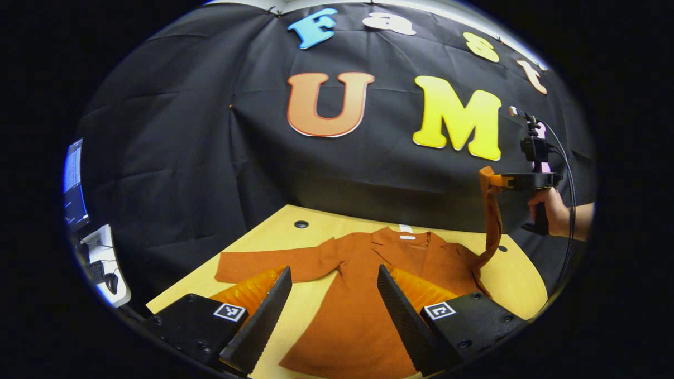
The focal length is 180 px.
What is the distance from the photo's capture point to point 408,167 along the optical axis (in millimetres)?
549

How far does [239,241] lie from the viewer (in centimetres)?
46.9

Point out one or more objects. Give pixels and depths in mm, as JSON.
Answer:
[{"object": "worktop", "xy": [243, 248], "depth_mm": 444}, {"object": "orange garment", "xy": [367, 304], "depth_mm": 291}]

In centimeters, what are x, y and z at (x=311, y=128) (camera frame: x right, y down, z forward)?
(-9.0, -24.6, 59.0)

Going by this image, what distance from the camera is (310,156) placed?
2.030 feet

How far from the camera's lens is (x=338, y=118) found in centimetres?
56.5

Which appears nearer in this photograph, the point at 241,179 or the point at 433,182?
the point at 433,182

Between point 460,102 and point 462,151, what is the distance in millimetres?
201

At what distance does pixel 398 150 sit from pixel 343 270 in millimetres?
439

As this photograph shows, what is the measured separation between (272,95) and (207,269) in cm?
71.0

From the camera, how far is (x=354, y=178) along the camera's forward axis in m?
0.612

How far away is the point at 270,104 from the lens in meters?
0.592

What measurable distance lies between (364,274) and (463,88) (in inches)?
29.57

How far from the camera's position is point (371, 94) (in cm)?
52.0

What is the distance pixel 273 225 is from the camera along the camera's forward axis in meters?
0.602

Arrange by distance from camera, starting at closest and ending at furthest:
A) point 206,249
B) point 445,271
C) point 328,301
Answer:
point 328,301
point 445,271
point 206,249

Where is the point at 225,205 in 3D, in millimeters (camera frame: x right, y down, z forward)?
(-497, 75, 684)

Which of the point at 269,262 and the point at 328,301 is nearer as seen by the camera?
the point at 328,301
